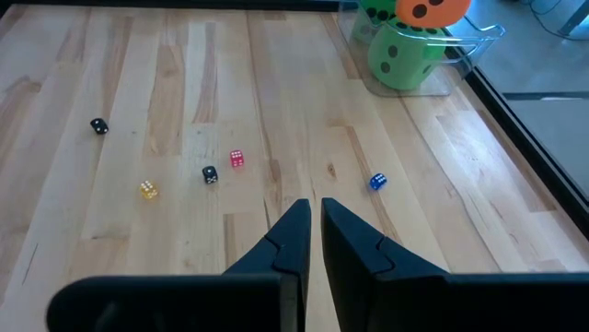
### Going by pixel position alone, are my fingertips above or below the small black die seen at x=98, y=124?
The fingertips appear below the small black die seen at x=98, y=124 in the photo.

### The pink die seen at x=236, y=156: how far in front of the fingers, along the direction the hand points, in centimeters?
I'd say 22.9 cm.

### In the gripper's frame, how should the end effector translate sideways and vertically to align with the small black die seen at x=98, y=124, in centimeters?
To center the small black die seen at x=98, y=124 on the tool axis, the gripper moves 23.3 cm to the left and 2.1 cm down.

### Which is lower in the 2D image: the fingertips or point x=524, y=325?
In the 2D image, point x=524, y=325 appears lower than the fingertips.

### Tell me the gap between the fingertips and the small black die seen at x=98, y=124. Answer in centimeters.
roughly 33.5 cm

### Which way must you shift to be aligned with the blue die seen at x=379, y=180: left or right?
Right for the blue die seen at x=379, y=180.

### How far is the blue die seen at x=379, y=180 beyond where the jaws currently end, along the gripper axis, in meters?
That'd be 0.217 m.

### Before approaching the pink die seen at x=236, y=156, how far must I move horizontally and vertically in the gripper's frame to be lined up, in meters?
The in-plane displacement from the gripper axis to the pink die seen at x=236, y=156 amounts to 0.076 m to the left and 0.056 m down.

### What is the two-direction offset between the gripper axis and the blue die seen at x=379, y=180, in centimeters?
The in-plane displacement from the gripper axis to the blue die seen at x=379, y=180 amounts to 8.7 cm to the right and 8.0 cm down.

